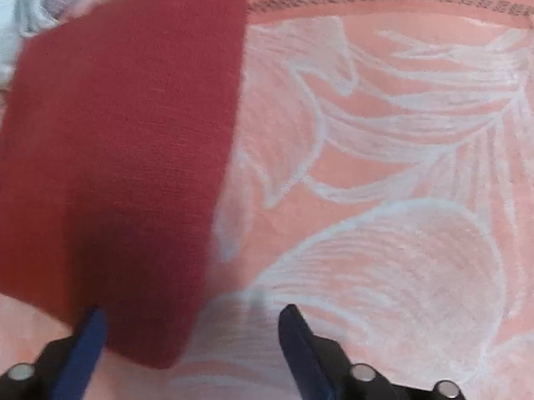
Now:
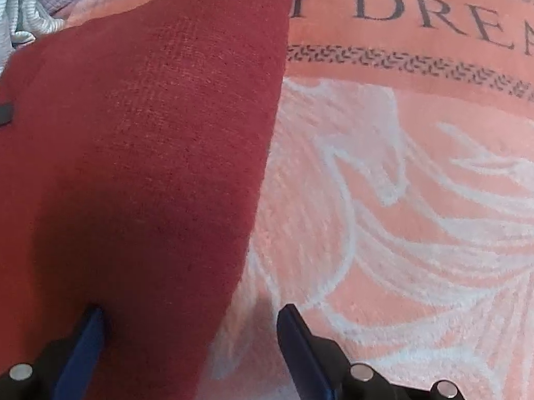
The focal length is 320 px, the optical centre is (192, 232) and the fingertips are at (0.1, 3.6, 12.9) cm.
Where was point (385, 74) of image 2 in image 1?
[332, 7]
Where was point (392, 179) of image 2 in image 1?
[346, 77]
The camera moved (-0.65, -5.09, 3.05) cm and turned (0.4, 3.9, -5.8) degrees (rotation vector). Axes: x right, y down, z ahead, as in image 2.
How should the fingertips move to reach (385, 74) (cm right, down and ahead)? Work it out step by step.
In image 1: (332, 7)
Lens distortion: too large to triangulate
Depth by eye ≈ 12.4 cm
Right of the camera ≈ 9.7 cm
Down from the camera ≈ -7.9 cm
From the fingertips = (right, down, depth) − fingertips = (9.7, -7.9, 12.4) − (0.1, 3.6, 12.9) = (9.6, -11.5, -0.5) cm
If I closed now, would that point be between the fingertips? no
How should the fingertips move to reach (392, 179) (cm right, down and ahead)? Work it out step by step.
In image 1: (346, 77)
Lens distortion: too large to triangulate
Depth by eye ≈ 11.8 cm
Right of the camera ≈ 8.7 cm
Down from the camera ≈ -2.3 cm
From the fingertips = (right, down, depth) − fingertips = (8.7, -2.3, 11.8) − (0.1, 3.6, 12.9) = (8.6, -5.9, -1.1) cm
If I closed now, would that point be between the fingertips? no
